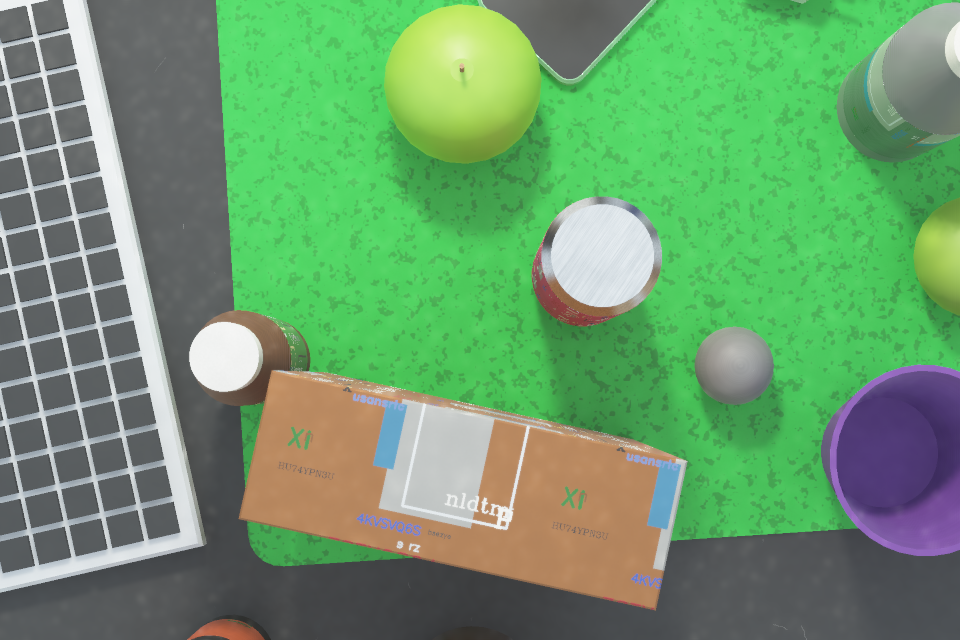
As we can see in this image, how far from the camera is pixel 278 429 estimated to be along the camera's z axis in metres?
0.594

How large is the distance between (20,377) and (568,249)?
0.993ft

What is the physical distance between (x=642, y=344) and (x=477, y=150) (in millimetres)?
137

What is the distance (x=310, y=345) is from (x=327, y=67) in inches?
5.76

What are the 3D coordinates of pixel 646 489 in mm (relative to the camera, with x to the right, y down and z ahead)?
(64, 65, 594)

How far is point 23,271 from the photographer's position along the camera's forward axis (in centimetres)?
79.3

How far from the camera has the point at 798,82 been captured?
0.813m

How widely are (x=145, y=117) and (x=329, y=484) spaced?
30.1 cm

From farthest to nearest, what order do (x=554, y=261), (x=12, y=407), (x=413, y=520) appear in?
(x=12, y=407) → (x=554, y=261) → (x=413, y=520)

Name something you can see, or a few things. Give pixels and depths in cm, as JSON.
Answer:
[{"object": "bottle", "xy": [245, 355], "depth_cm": 66.7}, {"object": "box", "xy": [464, 486], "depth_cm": 59.4}]

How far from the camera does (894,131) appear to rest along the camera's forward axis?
2.442 ft

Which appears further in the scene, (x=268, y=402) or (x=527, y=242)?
(x=527, y=242)

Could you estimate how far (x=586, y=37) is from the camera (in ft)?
2.643

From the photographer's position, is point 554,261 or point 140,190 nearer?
point 554,261

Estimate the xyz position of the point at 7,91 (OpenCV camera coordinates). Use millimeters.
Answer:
(-244, -118, 799)

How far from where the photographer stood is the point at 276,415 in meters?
0.595

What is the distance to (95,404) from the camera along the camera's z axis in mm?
794

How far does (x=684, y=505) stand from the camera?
2.640 feet
